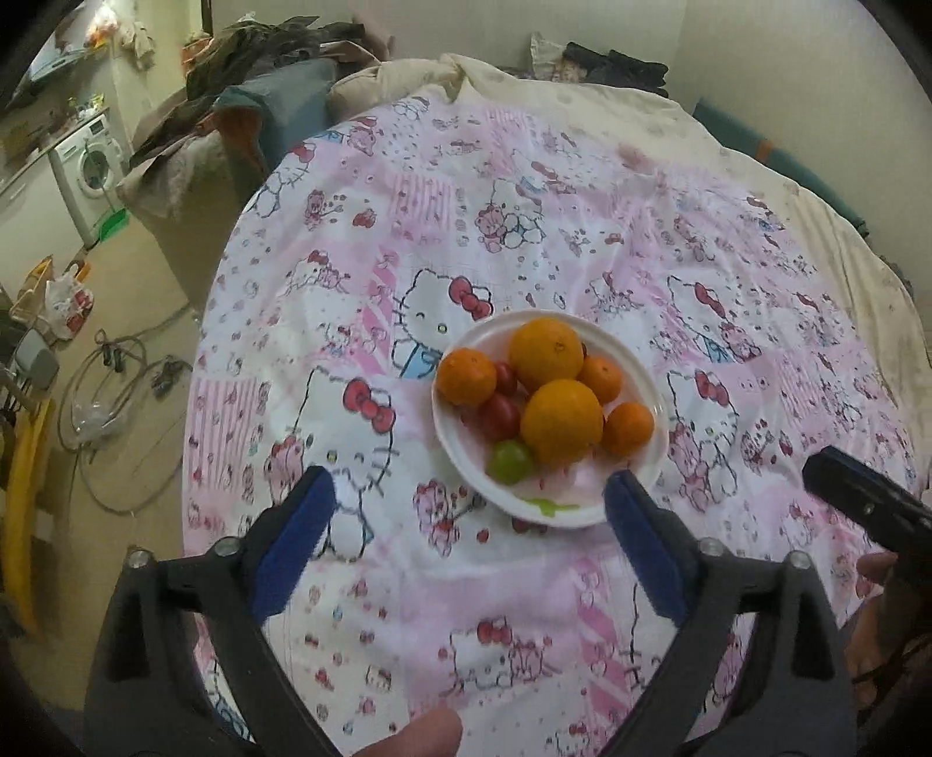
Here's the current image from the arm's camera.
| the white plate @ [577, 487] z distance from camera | 26 centimetres |
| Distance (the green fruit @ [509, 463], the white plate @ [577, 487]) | 6 centimetres |
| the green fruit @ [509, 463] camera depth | 24 centimetres |
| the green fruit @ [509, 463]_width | 3 centimetres |
